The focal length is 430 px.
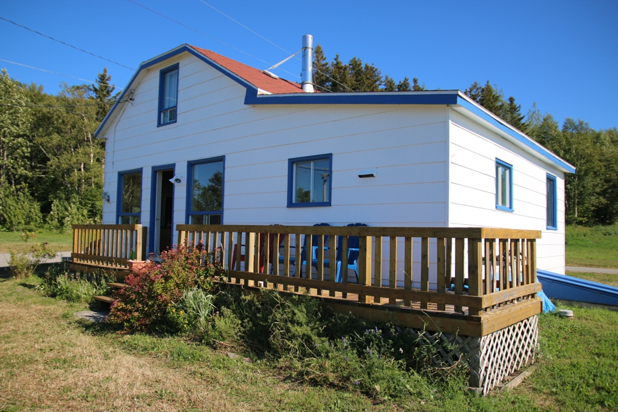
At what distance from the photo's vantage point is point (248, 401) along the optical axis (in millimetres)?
3584

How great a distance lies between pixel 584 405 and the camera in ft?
11.7

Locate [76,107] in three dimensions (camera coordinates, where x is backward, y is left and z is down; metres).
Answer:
(-30.27, 16.44, -6.94)

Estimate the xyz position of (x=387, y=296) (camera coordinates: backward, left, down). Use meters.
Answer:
(-4.34, -0.79, 0.91)

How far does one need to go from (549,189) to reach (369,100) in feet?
23.3

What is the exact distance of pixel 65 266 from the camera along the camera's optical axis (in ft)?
33.0

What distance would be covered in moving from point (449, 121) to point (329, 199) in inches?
90.3

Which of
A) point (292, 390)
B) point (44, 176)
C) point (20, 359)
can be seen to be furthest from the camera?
point (44, 176)

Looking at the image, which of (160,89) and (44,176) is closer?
(160,89)

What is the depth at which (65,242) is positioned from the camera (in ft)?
69.9

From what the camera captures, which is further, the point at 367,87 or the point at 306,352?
the point at 367,87

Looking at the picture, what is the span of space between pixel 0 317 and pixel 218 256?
3.50m

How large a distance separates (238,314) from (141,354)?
118cm

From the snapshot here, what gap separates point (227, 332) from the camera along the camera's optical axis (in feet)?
16.5

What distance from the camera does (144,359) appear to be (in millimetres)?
4633

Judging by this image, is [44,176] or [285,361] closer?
[285,361]

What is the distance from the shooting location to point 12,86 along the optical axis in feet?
94.5

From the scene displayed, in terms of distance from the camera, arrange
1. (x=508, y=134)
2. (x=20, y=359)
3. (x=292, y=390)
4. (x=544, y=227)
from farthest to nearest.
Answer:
1. (x=544, y=227)
2. (x=508, y=134)
3. (x=20, y=359)
4. (x=292, y=390)

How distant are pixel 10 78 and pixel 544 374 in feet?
119

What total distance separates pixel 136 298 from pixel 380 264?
10.9 feet

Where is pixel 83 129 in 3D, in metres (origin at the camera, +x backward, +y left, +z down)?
(-30.28, 15.96, -5.42)

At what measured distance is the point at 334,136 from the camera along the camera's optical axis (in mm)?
7133

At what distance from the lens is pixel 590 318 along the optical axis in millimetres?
6547
